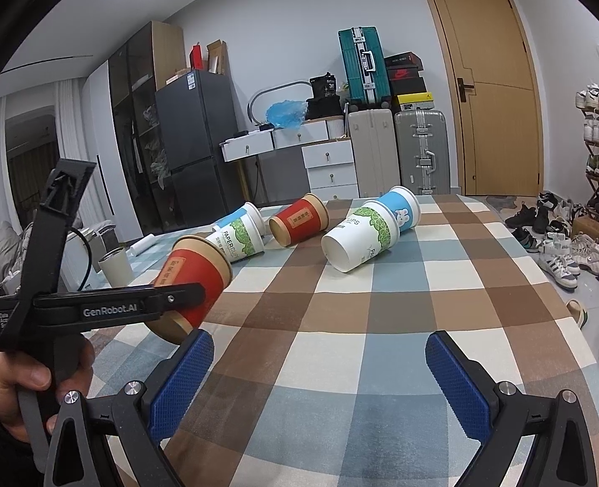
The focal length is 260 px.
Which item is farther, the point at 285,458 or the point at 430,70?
the point at 430,70

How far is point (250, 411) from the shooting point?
16.1cm

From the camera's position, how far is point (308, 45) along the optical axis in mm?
1827

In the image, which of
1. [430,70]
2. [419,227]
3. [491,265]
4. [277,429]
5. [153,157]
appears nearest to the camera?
[277,429]

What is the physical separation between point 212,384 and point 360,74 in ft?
6.232

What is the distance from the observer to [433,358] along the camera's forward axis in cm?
9.2

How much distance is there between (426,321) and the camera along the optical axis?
209 mm

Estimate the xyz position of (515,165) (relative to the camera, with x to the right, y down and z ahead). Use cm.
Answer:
(202.1, -79.4, 171.7)

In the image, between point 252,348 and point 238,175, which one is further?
point 238,175

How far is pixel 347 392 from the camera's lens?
162mm

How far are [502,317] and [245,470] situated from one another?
0.816 ft

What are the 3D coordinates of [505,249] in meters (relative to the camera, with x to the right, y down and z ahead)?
(0.291, 0.003, 0.279)

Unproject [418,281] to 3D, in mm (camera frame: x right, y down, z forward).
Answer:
(134, 42, 267)

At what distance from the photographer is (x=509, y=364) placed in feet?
0.435

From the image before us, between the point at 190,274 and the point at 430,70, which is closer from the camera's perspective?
the point at 190,274

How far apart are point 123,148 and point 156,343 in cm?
307.9

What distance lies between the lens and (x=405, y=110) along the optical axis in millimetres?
1512

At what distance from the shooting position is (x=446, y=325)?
19.5 centimetres

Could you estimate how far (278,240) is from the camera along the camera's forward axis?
44.5 cm

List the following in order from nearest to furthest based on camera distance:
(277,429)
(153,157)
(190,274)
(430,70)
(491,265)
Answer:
(277,429), (190,274), (491,265), (430,70), (153,157)

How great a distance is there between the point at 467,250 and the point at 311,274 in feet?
0.728

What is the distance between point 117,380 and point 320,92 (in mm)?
1906

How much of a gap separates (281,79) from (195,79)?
2.581ft
